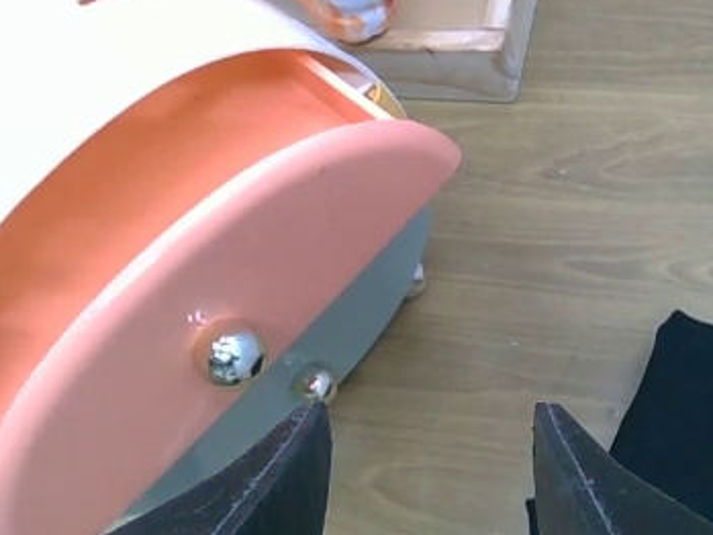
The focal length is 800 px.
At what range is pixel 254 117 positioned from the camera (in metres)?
0.330

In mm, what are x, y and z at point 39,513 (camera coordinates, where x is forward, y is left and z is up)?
(264, 100, -79)

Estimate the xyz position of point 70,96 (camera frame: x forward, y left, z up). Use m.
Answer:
(0.269, 0.089, 0.053)

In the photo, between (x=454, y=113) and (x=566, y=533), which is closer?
(x=566, y=533)

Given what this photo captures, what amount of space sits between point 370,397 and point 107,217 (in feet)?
0.654

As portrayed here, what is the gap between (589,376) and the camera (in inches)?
16.90

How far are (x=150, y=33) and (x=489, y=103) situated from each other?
28.5 centimetres

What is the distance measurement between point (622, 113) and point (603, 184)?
0.051m

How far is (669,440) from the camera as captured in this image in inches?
14.72

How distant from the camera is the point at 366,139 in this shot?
10.21 inches

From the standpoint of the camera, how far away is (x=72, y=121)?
26.4 centimetres

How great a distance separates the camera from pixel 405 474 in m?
0.442

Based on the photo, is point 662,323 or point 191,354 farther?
point 662,323

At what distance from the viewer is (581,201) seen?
472 millimetres

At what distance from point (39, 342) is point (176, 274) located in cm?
10.7

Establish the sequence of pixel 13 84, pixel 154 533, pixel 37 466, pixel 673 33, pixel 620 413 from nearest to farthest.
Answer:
pixel 154 533 < pixel 37 466 < pixel 13 84 < pixel 620 413 < pixel 673 33

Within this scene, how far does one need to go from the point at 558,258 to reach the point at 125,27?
0.275m

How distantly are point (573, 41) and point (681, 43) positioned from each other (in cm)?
6.9

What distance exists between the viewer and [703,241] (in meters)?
0.437

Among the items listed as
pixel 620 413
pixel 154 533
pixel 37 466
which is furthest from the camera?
pixel 620 413

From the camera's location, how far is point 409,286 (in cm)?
47.6

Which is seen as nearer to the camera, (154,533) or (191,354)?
(154,533)

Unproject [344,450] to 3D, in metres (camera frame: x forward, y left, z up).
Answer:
(0.459, 0.006, -0.105)
